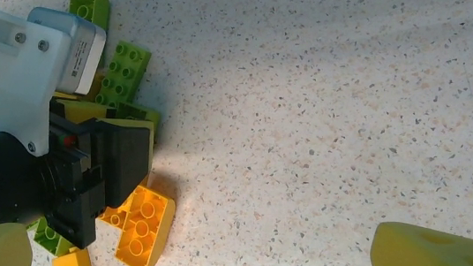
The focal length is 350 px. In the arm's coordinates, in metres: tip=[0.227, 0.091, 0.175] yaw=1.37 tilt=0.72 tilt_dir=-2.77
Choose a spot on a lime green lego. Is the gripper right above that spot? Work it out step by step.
Lime green lego: pixel (127, 67)
Spot straight below the gripper: (300, 186)
Gap right in the image ~ -0.137 m
Gap up in the image ~ 0.099 m
Image right, in the arm's axes = (cos(yaw), sin(yaw)) = (cos(1.37), sin(1.37)) = (0.199, 0.980)
Image up, in the arm's axes = (-sin(yaw), cos(yaw)) = (-0.980, 0.199)
Move = gap right * image right + gap up * image up = -0.137 * (0.199, 0.980) + 0.099 * (-0.980, 0.199) = (-0.124, -0.115) m
Goal = tip + move = (0.227, 0.091) + (-0.124, -0.115) = (0.103, -0.024) m
Distance to move = sqrt((-0.124)**2 + (-0.115)**2) = 0.169 m
Lined up (within 0.02 m)? 0.169 >= 0.02, so no
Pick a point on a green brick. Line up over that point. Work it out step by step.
Green brick: pixel (127, 111)
Spot straight below the gripper: (300, 186)
Gap right in the image ~ -0.140 m
Gap up in the image ~ 0.060 m
Image right, in the arm's axes = (cos(yaw), sin(yaw)) = (cos(1.37), sin(1.37)) = (0.199, 0.980)
Image up, in the arm's axes = (-sin(yaw), cos(yaw)) = (-0.980, 0.199)
Move = gap right * image right + gap up * image up = -0.140 * (0.199, 0.980) + 0.060 * (-0.980, 0.199) = (-0.087, -0.125) m
Goal = tip + move = (0.227, 0.091) + (-0.087, -0.125) = (0.140, -0.034) m
Distance to move = sqrt((-0.087)**2 + (-0.125)**2) = 0.152 m
Lined up before the move (within 0.02 m)? 0.152 >= 0.02, so no
